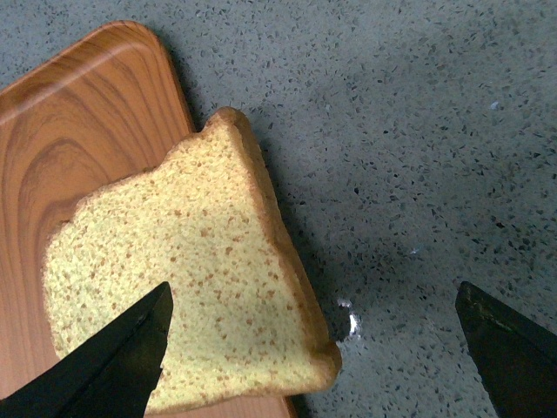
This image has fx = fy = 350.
which one is more distant the spot at (10, 161) or the spot at (358, 257)
Answer: The spot at (10, 161).
which one is more distant the spot at (499, 198) or the spot at (66, 266)
Answer: The spot at (66, 266).
At what distance from the camera does the spot at (69, 247) appear in mm? Roughly is fine.
Answer: About 171 mm.
